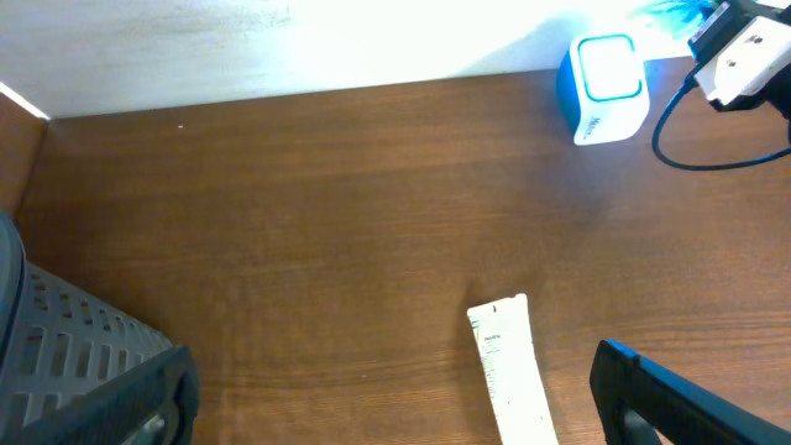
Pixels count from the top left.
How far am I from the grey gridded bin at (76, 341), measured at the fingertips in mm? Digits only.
296
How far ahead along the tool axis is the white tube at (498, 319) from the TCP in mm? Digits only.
281
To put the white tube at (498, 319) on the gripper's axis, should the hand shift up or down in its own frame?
down
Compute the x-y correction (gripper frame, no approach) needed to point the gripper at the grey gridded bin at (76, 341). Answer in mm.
227 to the left / 126 down
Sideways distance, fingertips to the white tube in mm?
112 to the right
